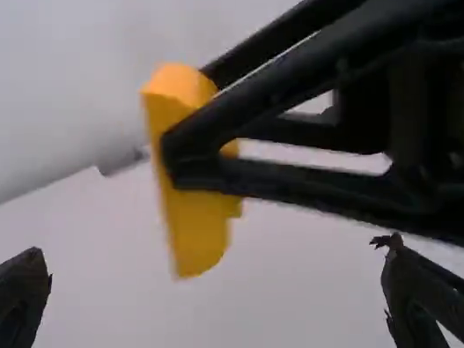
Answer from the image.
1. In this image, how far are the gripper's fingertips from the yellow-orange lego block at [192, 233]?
About 1.1 cm.
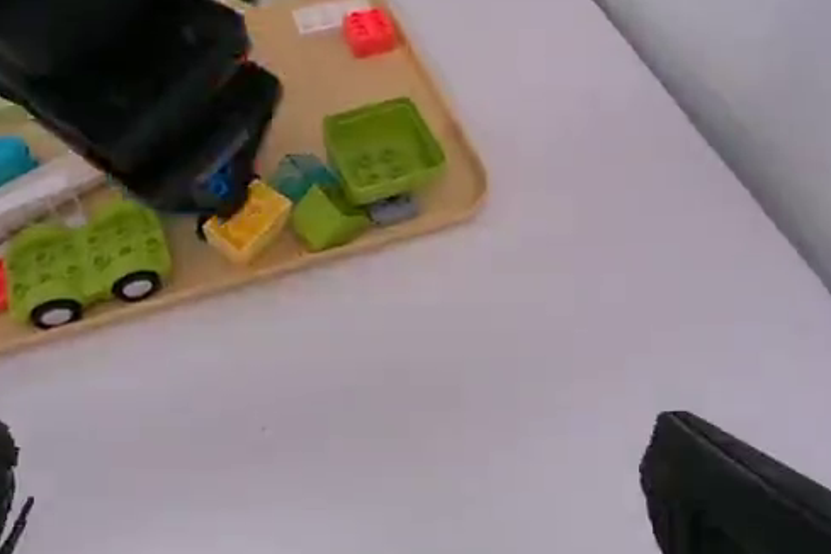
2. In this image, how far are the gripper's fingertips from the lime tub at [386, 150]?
About 34.8 cm.
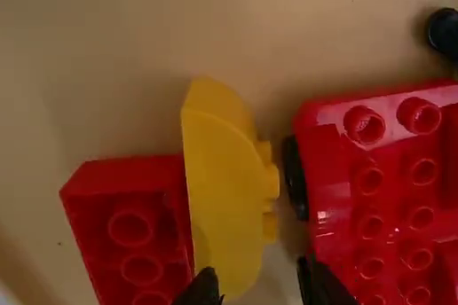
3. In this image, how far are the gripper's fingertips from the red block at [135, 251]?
About 3.9 cm.
